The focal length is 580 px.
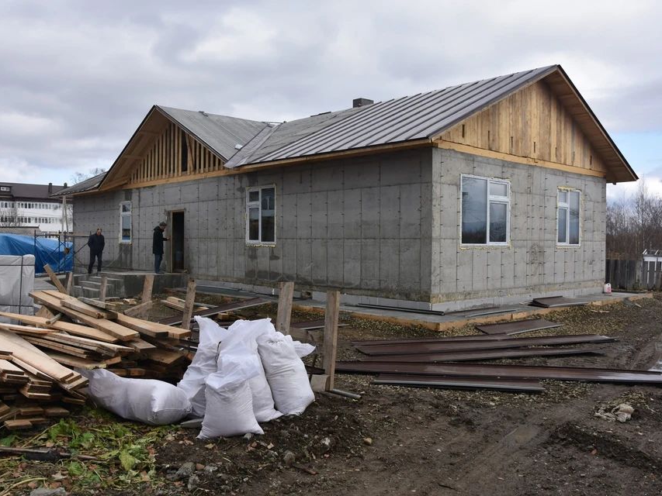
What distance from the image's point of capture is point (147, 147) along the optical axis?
21053 millimetres

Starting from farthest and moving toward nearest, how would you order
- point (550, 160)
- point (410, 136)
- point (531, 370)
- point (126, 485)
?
point (550, 160)
point (410, 136)
point (531, 370)
point (126, 485)

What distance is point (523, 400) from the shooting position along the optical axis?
6.79 meters

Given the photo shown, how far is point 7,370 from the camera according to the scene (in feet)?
16.6

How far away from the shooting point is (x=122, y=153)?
20634 mm

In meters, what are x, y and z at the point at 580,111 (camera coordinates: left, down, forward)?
(-6.94, -3.81, 16.16)

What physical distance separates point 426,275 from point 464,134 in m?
3.37

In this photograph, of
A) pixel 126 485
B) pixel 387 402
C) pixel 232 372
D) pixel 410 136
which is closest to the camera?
pixel 126 485

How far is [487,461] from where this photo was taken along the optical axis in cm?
496

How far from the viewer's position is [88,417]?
18.2 feet

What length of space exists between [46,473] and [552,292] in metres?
14.1

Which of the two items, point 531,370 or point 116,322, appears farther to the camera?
point 531,370

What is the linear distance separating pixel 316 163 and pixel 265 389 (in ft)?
31.9

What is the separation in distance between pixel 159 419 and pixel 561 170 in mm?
13959

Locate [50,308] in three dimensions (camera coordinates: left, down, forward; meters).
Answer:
(3.94, 0.84, 8.18)

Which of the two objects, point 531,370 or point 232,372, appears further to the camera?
point 531,370

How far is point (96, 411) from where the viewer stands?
5.66 metres

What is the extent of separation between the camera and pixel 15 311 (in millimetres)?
11169

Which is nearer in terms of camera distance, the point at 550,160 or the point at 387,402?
the point at 387,402

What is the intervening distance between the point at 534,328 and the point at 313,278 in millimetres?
5462

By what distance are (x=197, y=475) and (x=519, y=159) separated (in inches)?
489

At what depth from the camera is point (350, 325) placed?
39.3 feet

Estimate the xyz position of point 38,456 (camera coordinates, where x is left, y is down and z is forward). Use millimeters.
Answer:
(2306, 1648, 4590)
